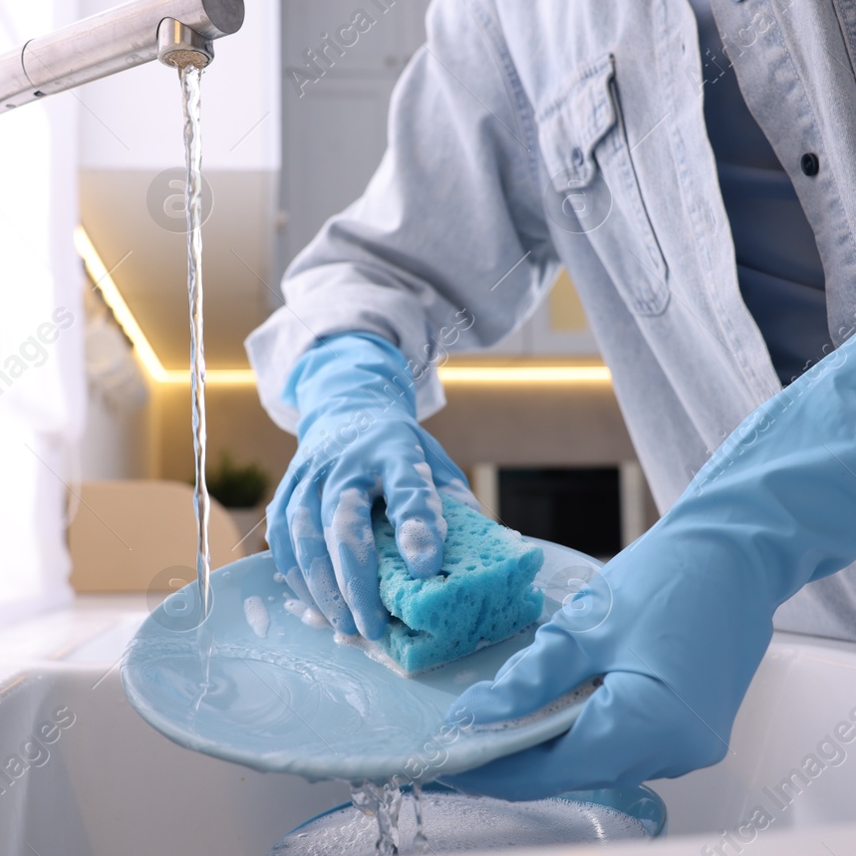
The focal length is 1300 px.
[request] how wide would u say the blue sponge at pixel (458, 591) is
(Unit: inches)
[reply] Approx. 2.9in.
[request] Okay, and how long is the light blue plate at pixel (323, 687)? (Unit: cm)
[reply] Approx. 18.5cm.
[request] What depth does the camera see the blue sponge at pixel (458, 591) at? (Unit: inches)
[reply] Approx. 20.9in.
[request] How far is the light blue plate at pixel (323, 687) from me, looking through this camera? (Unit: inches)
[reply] Approx. 21.1in.
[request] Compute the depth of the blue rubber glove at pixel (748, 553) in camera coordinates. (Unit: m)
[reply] Approx. 0.512m.
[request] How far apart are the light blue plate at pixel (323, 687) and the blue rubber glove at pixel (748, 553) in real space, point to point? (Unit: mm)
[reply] Approx. 181mm.
